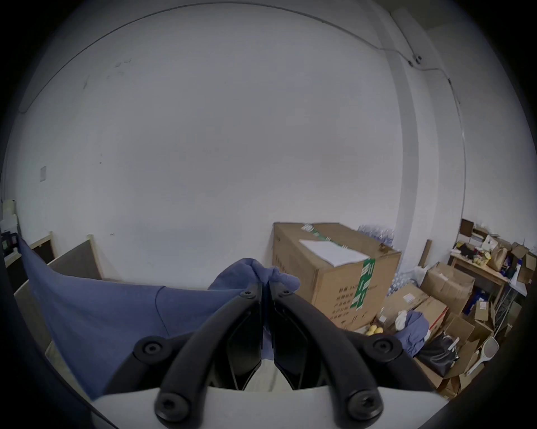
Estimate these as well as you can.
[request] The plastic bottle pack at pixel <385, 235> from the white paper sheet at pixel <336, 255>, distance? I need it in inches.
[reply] 37.0 inches
